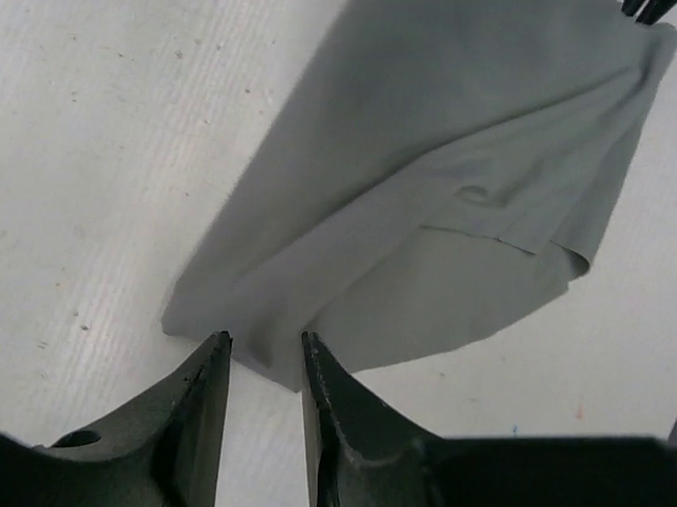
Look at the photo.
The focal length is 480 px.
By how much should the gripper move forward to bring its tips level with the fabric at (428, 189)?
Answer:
84 mm.
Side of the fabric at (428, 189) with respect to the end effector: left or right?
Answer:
Right.
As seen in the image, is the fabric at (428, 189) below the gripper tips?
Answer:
No.
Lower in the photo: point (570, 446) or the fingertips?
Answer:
Point (570, 446).
